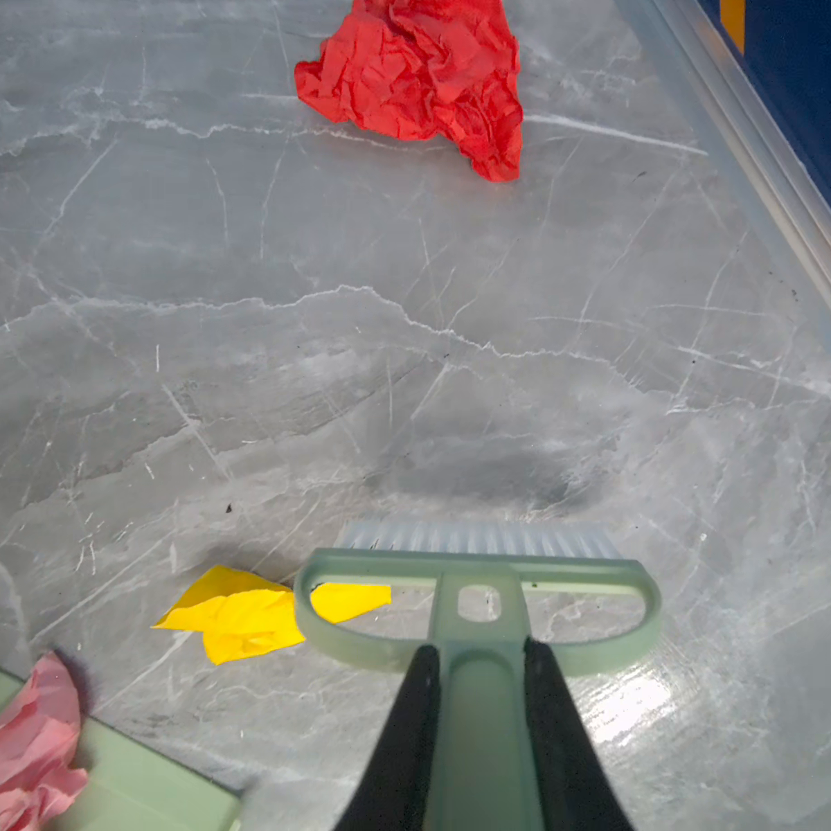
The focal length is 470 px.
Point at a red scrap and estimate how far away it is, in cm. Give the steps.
Pixel: (417, 67)
Opposite edges: (297, 91), (516, 91)
Apparent size = 516 − 297 = 219 px
True size ≈ 10.2 cm
Distance from the camera = focal length × true size ÷ apparent size = 470 × 10.2 ÷ 219 = 21.9 cm
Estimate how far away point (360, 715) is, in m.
0.20
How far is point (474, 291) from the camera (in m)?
0.22
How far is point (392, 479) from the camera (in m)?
0.21
